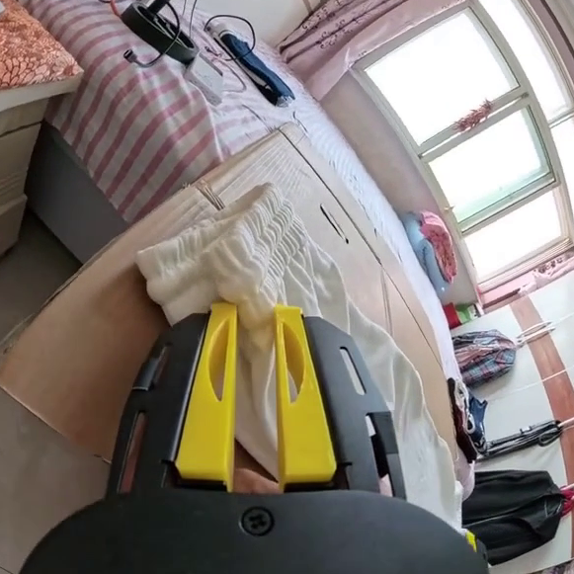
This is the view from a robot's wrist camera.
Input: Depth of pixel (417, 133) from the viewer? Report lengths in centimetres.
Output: about 282 centimeters
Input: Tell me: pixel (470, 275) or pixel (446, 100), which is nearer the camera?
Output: pixel (446, 100)
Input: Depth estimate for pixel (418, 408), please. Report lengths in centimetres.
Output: about 66 centimeters
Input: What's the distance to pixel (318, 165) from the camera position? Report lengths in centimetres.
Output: about 95 centimeters
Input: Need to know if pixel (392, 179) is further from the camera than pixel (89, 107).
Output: yes
